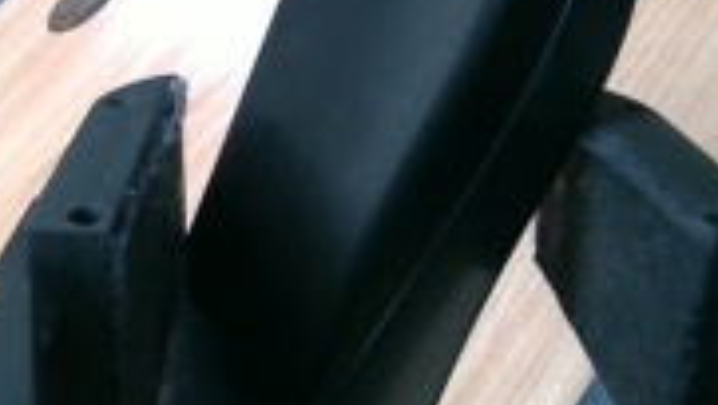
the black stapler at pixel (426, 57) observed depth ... 8.1 centimetres
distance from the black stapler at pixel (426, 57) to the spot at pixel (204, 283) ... 3.4 centimetres
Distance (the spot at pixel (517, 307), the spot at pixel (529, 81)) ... 16.7 centimetres
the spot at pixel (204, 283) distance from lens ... 9.3 centimetres
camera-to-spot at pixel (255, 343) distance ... 8.6 centimetres
